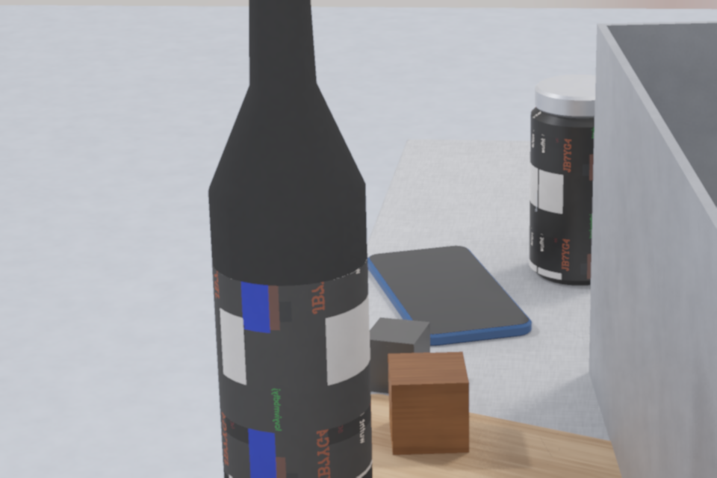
Tell me the distance from the viewpoint to the phone at <449, 294>.
Answer: 118.6 cm
Is the point at <554, 223> nearer to the point the photo was taken from than the block at <429, 403>? Yes or no?
Answer: no
What's the camera depth reading for the point at <327, 152>?
Answer: 81.1 cm
